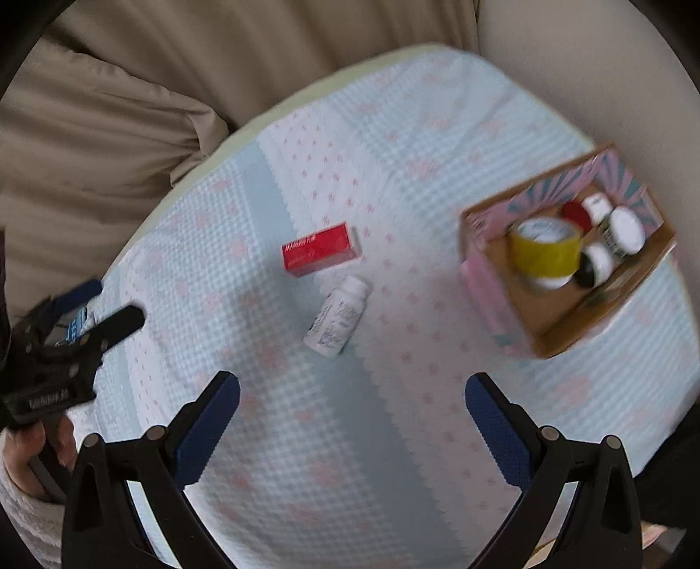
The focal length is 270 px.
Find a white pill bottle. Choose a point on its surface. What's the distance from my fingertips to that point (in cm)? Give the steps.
Where the fingertips would meet: at (353, 369), depth ≈ 12.9 cm
White pill bottle: at (338, 315), depth ≈ 33.2 cm
Ahead = object depth - fingertip depth = 33.2 - 12.9 = 20.3 cm
Right of the fingertips ≈ -1.7 cm
Down from the fingertips ≈ -1.2 cm
Total distance = √(ahead² + right² + down²) = √(20.3² + (-1.7)² + (-1.2)²) = 20.4 cm
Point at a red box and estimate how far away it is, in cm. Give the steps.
Location: (320, 248)
Opposite edges: (282, 263), (354, 239)
Size in the image = √((354 - 282)² + (263 - 239)²) = 76 px
Actual size ≈ 10.8 cm
Depth = focal length × actual size / size in the image = 270 × 10.8 / 76 = 38.4 cm
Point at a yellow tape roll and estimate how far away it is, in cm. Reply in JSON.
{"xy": [545, 250], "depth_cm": 23.3}
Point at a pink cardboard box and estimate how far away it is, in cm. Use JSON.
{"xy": [490, 280], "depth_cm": 25.4}
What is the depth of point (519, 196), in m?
0.247
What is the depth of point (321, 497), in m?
0.310
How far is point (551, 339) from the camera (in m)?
0.240
